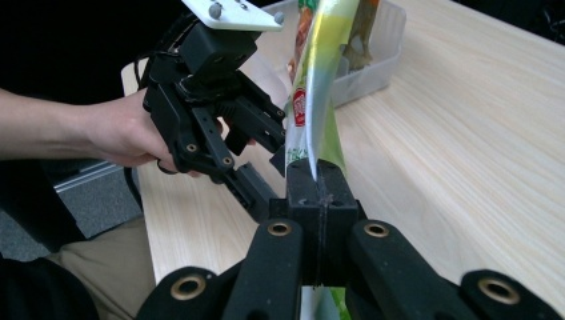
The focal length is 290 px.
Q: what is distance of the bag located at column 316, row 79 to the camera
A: 95 millimeters
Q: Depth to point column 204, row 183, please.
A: 322 millimeters
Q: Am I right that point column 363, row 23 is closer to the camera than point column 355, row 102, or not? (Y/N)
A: Y
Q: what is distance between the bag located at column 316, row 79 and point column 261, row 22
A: 116 millimeters
